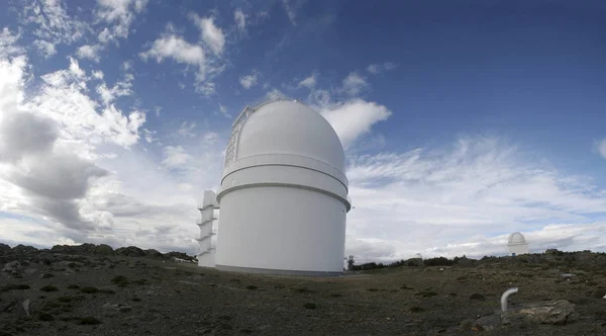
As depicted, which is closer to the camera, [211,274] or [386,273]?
[211,274]

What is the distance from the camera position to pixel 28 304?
13.1m

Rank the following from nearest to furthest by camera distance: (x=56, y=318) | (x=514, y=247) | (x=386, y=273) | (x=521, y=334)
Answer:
(x=521, y=334), (x=56, y=318), (x=386, y=273), (x=514, y=247)

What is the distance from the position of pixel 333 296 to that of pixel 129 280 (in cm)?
1049

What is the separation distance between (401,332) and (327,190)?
60.8 feet

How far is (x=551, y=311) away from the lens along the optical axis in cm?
1059

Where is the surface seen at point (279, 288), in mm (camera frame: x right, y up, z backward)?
(-1268, -6449, -20469)

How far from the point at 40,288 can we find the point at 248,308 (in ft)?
30.6

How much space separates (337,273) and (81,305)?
20.9m

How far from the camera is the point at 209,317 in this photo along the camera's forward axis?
1389 centimetres

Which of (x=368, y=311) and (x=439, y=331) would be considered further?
(x=368, y=311)

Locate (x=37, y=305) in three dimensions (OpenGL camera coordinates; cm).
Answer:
(-970, -501, -1402)

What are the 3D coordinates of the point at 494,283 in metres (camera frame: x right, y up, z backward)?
(9.58, -5.79, -19.17)

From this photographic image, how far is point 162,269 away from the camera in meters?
25.9

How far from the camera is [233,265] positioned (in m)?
29.2

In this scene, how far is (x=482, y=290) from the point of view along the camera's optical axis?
18.0m

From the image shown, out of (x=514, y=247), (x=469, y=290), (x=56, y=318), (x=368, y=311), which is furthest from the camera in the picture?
(x=514, y=247)

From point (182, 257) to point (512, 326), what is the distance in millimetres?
57489

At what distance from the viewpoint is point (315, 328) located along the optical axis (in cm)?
1301

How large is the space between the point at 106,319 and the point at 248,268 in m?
15.7

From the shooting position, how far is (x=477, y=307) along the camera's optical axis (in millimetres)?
14930

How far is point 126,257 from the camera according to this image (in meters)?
39.5

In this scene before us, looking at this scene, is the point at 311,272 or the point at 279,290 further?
the point at 311,272
